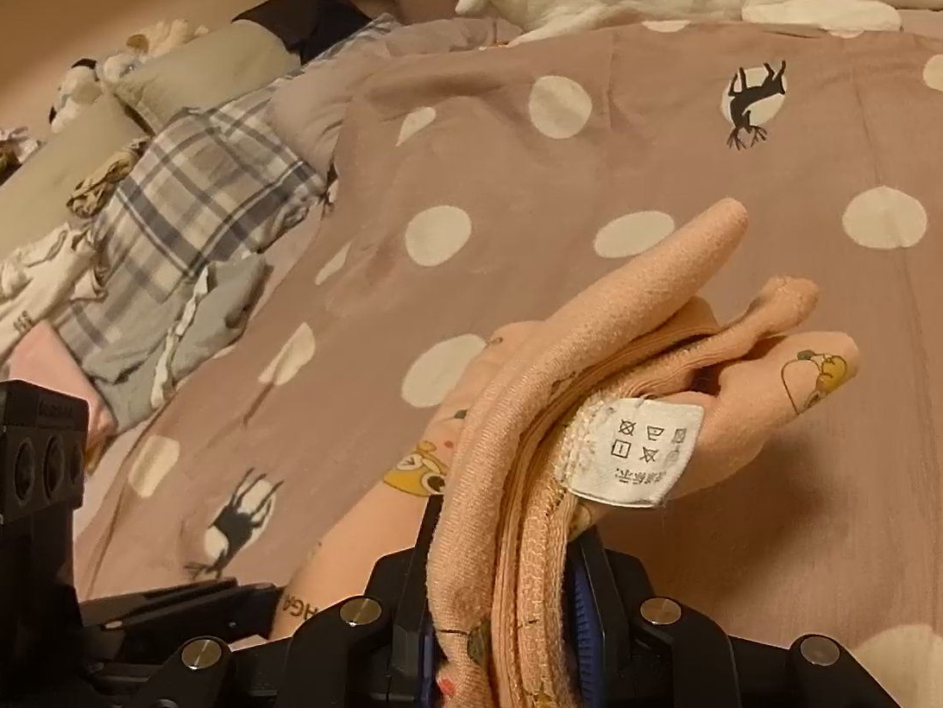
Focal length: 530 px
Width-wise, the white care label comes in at 24 millimeters.
